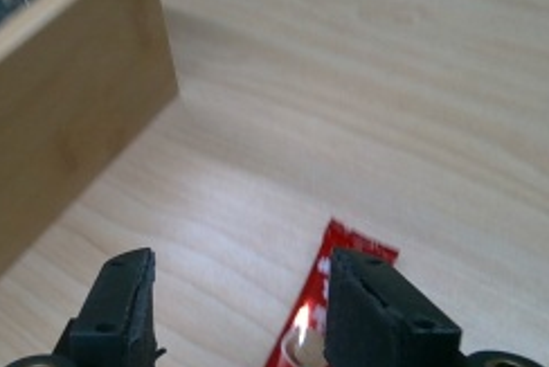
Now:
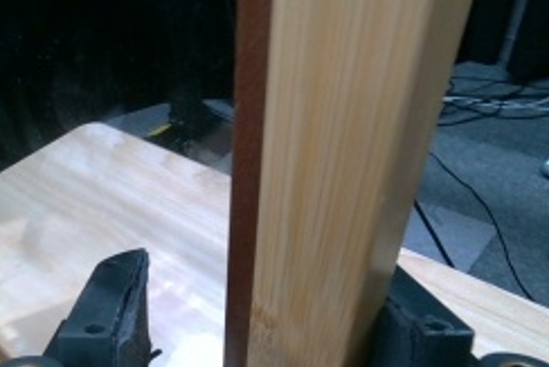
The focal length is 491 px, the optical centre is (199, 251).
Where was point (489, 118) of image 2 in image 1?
out of view
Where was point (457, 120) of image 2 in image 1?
out of view
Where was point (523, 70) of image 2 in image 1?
out of view
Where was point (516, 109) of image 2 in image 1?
out of view
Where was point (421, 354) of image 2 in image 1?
on the gripper
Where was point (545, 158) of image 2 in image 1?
out of view
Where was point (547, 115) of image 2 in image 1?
out of view
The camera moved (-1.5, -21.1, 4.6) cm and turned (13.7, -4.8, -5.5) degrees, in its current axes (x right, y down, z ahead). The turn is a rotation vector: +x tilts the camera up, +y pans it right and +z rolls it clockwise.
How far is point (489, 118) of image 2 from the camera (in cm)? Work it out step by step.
Match in image 1: out of view, so can't triangulate
Estimated depth ≈ 160.5 cm
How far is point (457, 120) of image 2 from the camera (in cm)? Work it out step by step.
Match in image 1: out of view, so can't triangulate
Estimated depth ≈ 162.5 cm
